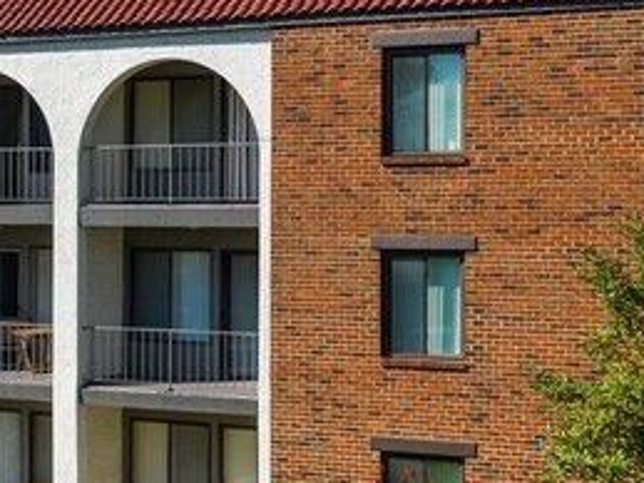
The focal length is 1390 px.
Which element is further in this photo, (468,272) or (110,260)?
(110,260)

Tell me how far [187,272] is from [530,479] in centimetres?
673

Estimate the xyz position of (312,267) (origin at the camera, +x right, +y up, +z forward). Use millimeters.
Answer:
(-142, -363, 19285)

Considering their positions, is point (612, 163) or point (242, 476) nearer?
point (612, 163)

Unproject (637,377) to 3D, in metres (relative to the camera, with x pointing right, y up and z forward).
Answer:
(2.16, -0.93, 9.67)

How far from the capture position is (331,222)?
19.2m

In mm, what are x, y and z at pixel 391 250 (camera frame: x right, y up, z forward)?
(932, -120, 18881)

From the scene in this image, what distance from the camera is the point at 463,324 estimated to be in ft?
60.7

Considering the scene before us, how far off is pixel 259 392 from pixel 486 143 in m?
4.70

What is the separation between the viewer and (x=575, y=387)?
1023 centimetres

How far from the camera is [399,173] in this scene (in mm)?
18856

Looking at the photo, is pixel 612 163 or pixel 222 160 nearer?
pixel 612 163

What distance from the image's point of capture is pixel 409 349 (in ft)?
62.2

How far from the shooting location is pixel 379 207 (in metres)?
18.9

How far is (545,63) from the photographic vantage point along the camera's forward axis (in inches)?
712

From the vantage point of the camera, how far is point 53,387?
20876mm

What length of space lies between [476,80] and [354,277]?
3092mm

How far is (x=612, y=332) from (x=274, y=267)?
9.19 meters

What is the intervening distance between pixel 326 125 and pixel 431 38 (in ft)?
6.10

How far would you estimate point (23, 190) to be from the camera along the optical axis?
22323mm

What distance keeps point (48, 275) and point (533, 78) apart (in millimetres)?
8992
